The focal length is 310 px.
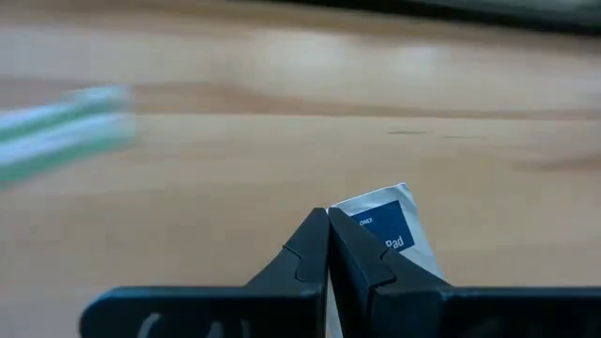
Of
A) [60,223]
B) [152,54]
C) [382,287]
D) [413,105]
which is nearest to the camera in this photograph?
[382,287]

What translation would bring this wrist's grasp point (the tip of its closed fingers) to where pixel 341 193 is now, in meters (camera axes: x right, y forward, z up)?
(0.011, 0.058, 0.007)

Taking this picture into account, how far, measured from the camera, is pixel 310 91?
0.19 metres

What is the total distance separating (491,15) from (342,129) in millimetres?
193

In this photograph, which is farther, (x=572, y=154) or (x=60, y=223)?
(x=572, y=154)

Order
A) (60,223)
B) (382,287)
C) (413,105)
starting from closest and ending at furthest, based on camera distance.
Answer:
1. (382,287)
2. (60,223)
3. (413,105)

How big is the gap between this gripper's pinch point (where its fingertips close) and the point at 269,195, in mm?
56

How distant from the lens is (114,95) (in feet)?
0.53

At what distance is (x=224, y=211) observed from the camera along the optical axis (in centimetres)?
14.9

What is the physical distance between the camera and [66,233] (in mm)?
130

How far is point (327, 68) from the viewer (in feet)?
0.66

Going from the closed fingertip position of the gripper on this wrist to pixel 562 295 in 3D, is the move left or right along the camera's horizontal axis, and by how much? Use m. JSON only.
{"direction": "right", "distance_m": 0.021}

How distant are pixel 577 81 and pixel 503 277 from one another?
8.14 inches

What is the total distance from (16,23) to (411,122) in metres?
0.23

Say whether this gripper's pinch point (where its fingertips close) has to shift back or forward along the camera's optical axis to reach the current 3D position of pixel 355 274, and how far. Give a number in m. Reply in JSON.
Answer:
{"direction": "back", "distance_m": 0.040}

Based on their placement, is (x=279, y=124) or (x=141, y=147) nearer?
(x=141, y=147)

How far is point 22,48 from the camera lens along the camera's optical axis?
15.9 centimetres

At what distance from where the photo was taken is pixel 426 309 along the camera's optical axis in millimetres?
41

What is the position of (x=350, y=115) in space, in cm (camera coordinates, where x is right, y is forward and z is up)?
(3.0, 19.0, 3.5)

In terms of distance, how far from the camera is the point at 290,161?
16.8 cm

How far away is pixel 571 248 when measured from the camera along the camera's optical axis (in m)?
0.19

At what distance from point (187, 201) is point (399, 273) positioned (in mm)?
114

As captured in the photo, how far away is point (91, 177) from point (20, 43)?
8.9 centimetres

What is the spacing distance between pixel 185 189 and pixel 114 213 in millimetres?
32

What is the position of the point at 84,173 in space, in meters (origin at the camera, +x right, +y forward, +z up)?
(-0.102, 0.141, -0.001)

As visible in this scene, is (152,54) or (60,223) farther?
(152,54)

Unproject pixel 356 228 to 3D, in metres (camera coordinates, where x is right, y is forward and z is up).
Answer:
(0.015, 0.087, -0.016)
